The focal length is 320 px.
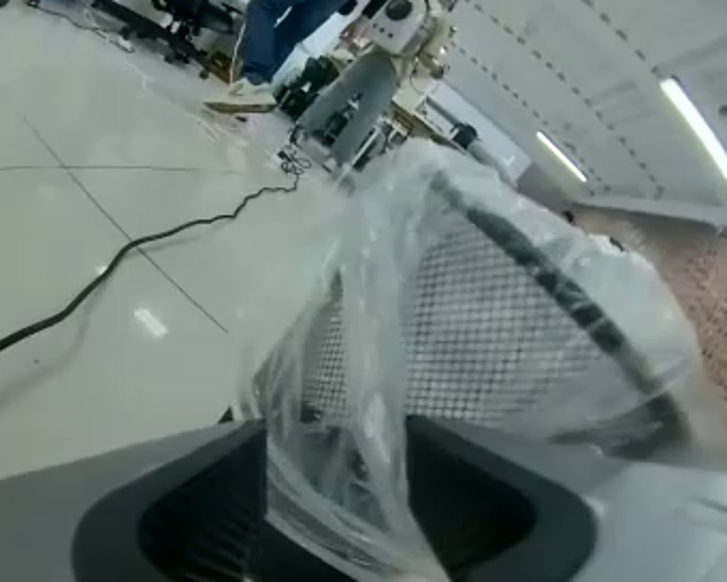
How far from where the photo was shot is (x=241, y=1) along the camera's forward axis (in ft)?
7.348

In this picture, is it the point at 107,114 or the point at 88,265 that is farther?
the point at 107,114

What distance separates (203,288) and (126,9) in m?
3.106

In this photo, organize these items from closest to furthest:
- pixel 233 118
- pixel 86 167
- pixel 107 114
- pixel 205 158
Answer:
pixel 86 167
pixel 107 114
pixel 205 158
pixel 233 118

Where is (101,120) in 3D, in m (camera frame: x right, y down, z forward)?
(-0.542, -0.347, 0.495)

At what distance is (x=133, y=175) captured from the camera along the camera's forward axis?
0.451m

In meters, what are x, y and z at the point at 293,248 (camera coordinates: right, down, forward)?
(-0.158, -0.095, 0.704)

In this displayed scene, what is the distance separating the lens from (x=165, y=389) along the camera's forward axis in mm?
257

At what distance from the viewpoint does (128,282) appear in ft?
1.010

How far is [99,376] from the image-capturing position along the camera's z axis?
0.216 m

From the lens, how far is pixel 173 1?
4.519 ft

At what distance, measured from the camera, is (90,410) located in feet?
0.633

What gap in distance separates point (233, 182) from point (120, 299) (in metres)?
0.560

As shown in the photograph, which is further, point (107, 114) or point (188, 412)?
point (107, 114)

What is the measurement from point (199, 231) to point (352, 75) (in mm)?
2008

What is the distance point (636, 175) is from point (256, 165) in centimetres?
538.7

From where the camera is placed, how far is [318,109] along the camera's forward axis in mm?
2028

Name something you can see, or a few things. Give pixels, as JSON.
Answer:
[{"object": "mesh basket", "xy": [527, 295]}, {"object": "bag", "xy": [350, 369]}]
